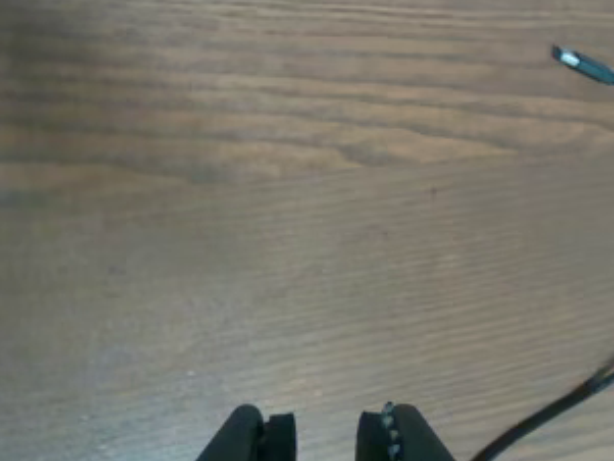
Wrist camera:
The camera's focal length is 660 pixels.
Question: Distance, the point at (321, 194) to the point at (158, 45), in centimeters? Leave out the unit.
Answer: 10.7

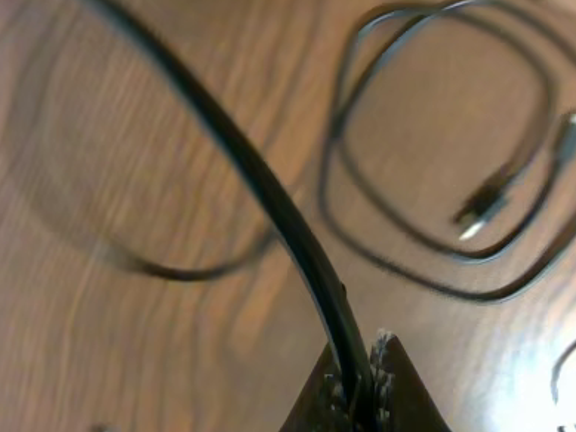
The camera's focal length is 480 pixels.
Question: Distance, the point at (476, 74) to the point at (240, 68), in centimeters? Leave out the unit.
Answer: 14.0

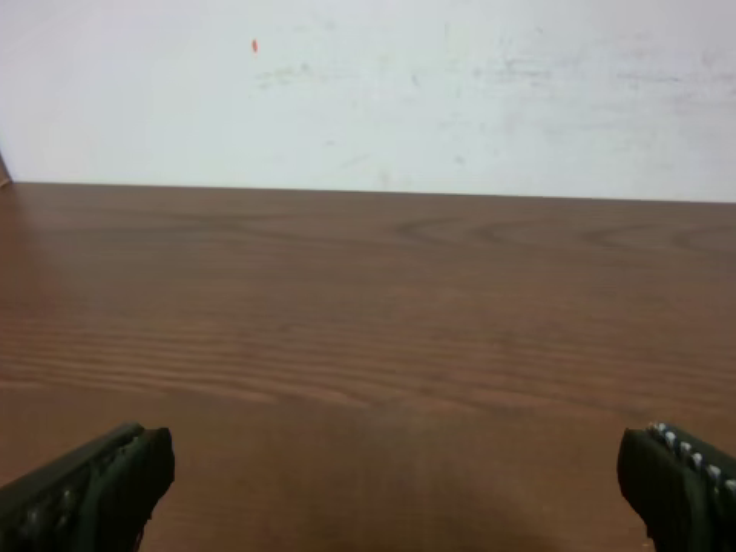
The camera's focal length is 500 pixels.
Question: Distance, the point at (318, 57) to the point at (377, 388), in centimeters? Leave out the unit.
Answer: 38.4

